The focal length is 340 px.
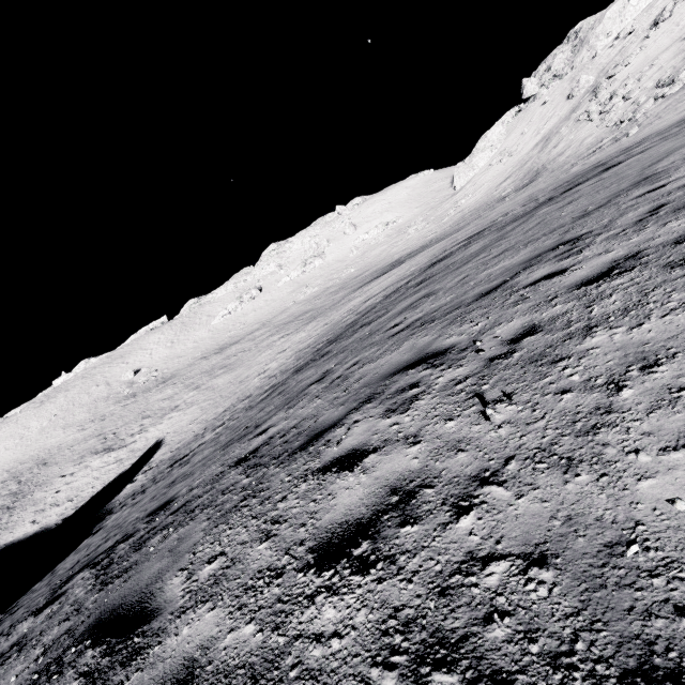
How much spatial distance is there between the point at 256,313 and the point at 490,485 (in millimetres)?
68238

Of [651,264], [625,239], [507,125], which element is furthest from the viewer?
[507,125]

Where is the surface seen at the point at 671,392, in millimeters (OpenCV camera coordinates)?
(1933, 292, 2012)

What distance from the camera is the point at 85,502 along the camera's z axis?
25266 mm

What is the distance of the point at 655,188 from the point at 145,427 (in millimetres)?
41594

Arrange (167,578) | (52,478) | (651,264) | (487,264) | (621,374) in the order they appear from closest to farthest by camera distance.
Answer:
1. (621,374)
2. (167,578)
3. (651,264)
4. (487,264)
5. (52,478)

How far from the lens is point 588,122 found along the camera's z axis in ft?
124

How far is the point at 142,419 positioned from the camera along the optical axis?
39031 millimetres

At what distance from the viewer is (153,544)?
4.65 m

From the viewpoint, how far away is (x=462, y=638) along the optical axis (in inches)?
57.6

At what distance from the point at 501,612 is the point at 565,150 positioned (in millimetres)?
49101

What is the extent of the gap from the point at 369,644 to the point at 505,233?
14.0 metres

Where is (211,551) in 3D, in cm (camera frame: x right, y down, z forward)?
(-124, 198, 324)

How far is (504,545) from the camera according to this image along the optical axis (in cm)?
174

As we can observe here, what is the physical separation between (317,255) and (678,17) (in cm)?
5813

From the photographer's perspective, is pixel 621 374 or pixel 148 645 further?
pixel 148 645

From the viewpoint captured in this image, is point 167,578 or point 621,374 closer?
point 621,374

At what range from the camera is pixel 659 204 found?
560 cm

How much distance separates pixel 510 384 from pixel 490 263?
673 cm

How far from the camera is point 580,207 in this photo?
959 centimetres

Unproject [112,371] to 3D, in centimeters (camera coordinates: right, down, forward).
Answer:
(-4424, 567, 6600)

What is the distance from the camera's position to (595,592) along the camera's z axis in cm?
136
